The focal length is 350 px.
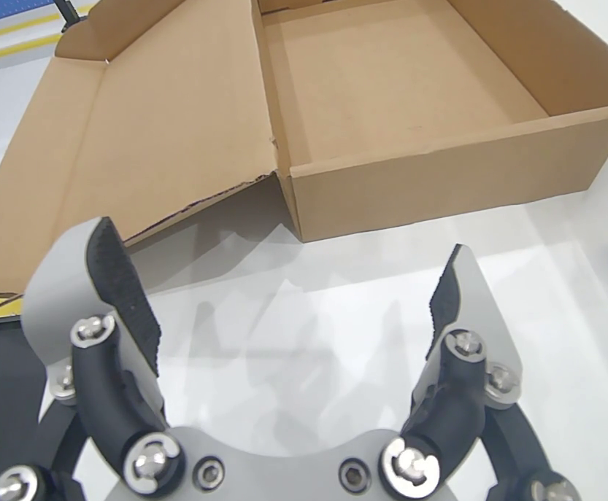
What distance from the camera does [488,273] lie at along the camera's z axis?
221mm

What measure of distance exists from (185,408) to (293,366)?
65 millimetres

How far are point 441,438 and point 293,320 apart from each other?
14.6 cm

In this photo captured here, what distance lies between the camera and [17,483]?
63 mm

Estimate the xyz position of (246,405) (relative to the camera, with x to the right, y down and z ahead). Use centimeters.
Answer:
(-3.1, 8.4, 19.0)

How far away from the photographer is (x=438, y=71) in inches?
12.30

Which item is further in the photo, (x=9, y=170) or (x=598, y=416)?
(x=9, y=170)

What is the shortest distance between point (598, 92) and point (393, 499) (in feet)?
0.928

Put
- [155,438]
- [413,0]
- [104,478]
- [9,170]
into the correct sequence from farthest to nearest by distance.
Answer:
[413,0]
[9,170]
[104,478]
[155,438]

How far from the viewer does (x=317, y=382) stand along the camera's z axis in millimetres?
195

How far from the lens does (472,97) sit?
29.4 cm

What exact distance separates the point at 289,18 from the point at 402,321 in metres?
0.340

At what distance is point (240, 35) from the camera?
25.2 cm

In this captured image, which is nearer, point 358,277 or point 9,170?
point 358,277

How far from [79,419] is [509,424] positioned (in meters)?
0.101

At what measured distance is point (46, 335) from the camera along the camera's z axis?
77mm

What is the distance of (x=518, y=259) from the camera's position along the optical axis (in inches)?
8.81

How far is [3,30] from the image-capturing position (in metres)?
1.185

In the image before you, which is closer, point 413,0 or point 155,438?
point 155,438

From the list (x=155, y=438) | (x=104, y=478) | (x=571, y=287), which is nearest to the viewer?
(x=155, y=438)

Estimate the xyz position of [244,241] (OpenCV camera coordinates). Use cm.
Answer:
(-4.1, -0.7, 24.3)

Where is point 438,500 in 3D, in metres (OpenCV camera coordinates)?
(0.023, 0.043, 0.063)

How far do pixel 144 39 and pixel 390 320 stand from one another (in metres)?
0.370
